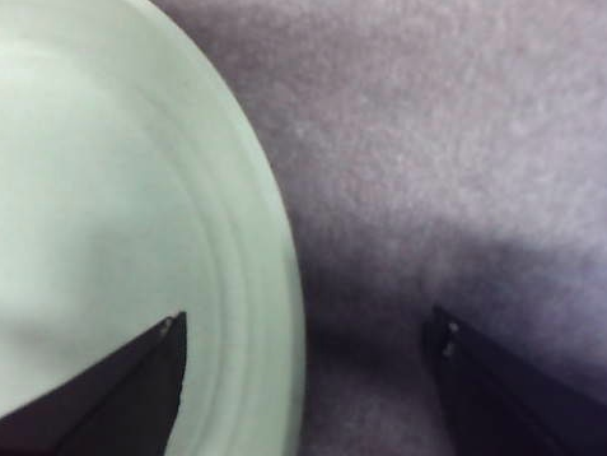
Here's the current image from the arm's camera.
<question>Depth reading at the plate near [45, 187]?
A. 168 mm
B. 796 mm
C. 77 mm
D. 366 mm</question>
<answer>A</answer>
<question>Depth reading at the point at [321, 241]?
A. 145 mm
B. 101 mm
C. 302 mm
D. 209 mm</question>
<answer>A</answer>
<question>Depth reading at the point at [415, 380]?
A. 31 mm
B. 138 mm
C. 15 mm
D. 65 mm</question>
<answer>B</answer>
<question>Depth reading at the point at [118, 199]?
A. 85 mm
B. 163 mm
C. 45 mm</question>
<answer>B</answer>
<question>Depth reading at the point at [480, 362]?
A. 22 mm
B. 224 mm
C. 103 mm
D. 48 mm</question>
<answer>C</answer>
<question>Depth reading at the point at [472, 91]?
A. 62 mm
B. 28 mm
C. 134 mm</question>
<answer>C</answer>
